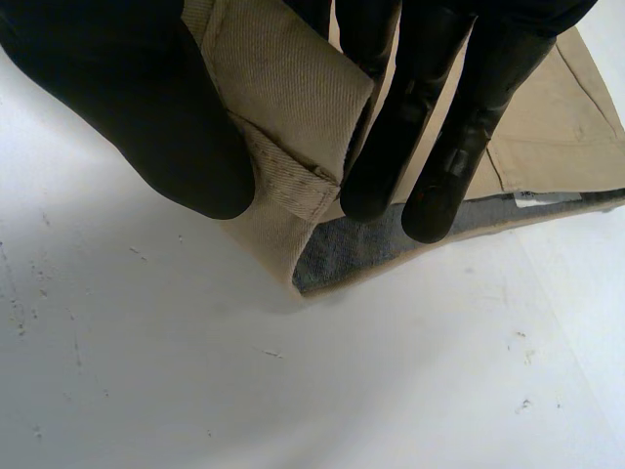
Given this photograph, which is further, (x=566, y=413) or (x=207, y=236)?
(x=566, y=413)

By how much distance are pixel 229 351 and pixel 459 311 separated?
4.57 inches

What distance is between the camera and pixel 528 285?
219 mm

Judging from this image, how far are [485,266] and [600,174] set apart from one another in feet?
0.45

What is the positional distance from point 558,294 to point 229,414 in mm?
201

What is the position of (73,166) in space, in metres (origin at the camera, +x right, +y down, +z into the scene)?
(-0.085, -0.023, 0.138)

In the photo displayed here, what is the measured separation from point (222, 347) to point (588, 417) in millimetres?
202

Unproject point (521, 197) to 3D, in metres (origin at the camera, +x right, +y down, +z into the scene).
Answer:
(0.132, -0.021, 0.237)

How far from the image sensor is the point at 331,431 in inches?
5.73

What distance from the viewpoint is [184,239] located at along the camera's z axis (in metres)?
0.15

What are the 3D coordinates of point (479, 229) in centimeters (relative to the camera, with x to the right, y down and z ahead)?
(9.6, -0.1, 21.5)

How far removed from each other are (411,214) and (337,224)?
58 millimetres

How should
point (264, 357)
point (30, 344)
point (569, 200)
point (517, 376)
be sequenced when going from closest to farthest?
point (30, 344) → point (264, 357) → point (517, 376) → point (569, 200)

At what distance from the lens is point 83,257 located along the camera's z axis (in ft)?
0.43

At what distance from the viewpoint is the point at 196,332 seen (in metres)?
0.14

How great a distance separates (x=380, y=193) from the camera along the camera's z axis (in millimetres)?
122

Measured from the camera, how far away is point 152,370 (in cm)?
12.7

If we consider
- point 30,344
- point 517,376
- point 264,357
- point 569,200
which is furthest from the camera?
point 569,200

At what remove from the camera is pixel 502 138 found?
0.25 m

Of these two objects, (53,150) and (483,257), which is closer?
(53,150)

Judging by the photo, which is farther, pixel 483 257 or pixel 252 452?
pixel 483 257

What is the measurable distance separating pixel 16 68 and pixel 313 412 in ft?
0.56

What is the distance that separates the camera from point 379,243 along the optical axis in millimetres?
182
